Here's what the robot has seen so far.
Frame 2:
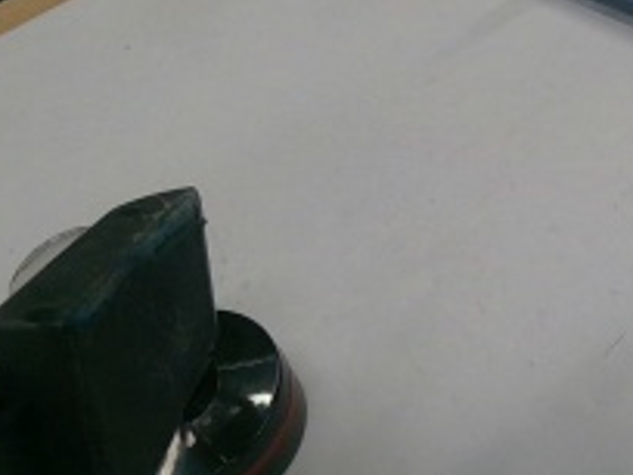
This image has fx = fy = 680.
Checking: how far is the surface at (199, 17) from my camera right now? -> From the lens, the surface at (199, 17) is about 14.1 in away.
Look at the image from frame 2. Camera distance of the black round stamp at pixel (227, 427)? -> The estimated depth of the black round stamp at pixel (227, 427) from the camera is 6.6 in.
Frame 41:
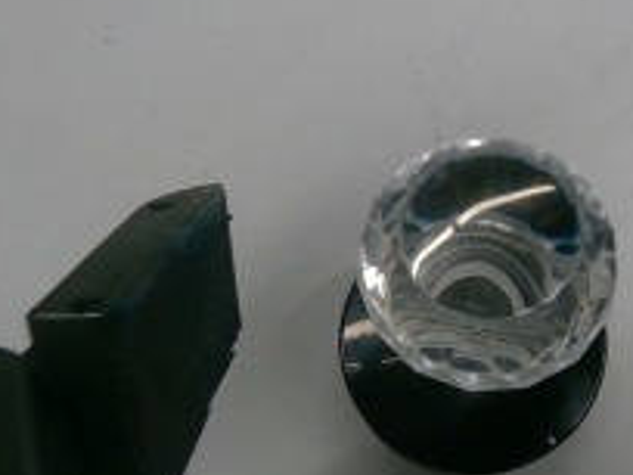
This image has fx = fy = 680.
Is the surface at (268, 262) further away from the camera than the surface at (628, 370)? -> Yep
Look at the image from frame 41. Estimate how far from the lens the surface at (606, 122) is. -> The surface at (606, 122) is at a depth of 6.4 in.
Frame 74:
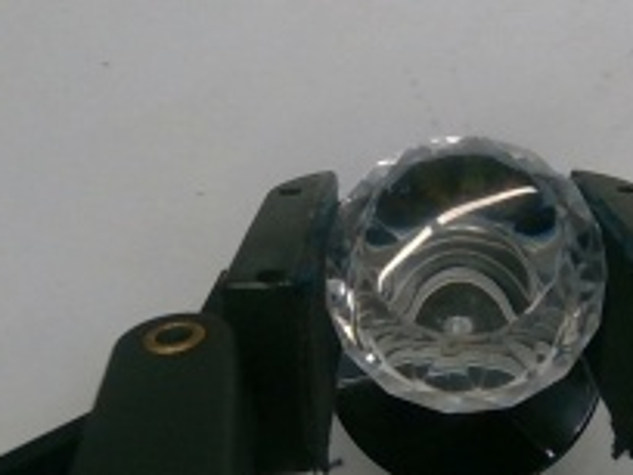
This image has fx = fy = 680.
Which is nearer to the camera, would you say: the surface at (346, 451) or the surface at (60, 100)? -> The surface at (346, 451) and the surface at (60, 100) differ in depth, and the closer of them is the surface at (346, 451).
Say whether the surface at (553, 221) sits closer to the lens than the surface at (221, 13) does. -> Yep
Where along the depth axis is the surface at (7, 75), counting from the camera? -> The depth at the surface at (7, 75) is 8.0 in.
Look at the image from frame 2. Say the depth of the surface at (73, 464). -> Along the camera's viewing axis, the surface at (73, 464) is 3.0 in out.
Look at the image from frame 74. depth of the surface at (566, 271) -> Along the camera's viewing axis, the surface at (566, 271) is 3.4 in out.
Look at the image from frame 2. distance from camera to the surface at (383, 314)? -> The surface at (383, 314) has a depth from the camera of 8.0 in.
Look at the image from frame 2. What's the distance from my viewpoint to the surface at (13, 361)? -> The photo places the surface at (13, 361) at a depth of 2.9 in.
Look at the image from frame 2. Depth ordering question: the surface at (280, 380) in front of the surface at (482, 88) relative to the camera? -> Yep
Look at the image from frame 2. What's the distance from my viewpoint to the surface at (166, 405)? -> Measured from the camera, the surface at (166, 405) is 3.6 in away.
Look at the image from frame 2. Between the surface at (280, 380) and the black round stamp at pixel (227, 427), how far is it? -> The surface at (280, 380) lies at a distance from the black round stamp at pixel (227, 427) of about 0.7 in.
